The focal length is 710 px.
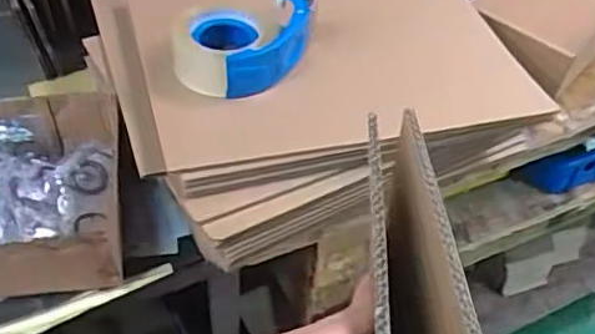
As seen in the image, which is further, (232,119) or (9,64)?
(9,64)

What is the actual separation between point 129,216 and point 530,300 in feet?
3.07

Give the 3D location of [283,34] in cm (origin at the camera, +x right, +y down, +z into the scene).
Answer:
(-1.5, -14.4, 76.8)

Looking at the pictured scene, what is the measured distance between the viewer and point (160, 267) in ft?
2.44

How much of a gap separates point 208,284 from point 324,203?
178 mm

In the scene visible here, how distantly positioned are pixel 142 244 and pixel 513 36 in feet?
1.78

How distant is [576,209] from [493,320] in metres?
0.36

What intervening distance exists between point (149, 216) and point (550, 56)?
542mm

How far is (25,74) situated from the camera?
1046 mm

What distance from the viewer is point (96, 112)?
2.618ft

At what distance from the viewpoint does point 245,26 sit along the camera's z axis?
787 millimetres

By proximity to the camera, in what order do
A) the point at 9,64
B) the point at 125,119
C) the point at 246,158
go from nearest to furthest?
the point at 246,158 → the point at 125,119 → the point at 9,64

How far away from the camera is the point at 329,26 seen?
2.966 feet

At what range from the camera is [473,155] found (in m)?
0.84

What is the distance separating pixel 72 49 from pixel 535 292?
1.02 metres

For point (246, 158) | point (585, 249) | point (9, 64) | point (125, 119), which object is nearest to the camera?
point (246, 158)

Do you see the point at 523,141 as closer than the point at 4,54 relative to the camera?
Yes

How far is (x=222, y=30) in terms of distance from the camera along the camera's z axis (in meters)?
0.80

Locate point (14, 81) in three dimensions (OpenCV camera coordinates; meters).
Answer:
(-0.418, -0.126, 1.049)

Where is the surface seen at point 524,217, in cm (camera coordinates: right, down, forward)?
(35.2, 7.8, 109.4)

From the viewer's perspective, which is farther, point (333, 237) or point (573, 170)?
point (573, 170)

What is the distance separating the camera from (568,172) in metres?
1.09

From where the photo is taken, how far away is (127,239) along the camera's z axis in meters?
0.78
